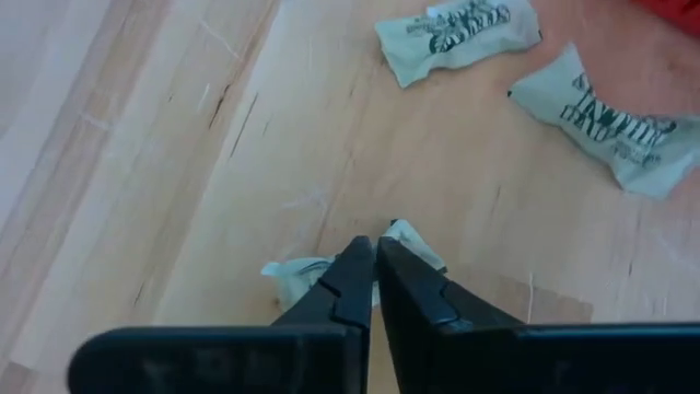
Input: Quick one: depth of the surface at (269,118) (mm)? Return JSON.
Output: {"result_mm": 125}
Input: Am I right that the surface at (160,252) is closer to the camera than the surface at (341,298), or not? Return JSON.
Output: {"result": false}
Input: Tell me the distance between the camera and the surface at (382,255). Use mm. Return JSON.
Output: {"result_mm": 95}
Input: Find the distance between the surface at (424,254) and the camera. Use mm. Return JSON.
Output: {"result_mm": 109}
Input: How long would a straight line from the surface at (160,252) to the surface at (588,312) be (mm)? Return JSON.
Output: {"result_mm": 134}
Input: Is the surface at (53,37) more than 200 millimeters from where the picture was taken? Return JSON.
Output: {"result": false}
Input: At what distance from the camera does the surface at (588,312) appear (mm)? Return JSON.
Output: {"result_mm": 104}
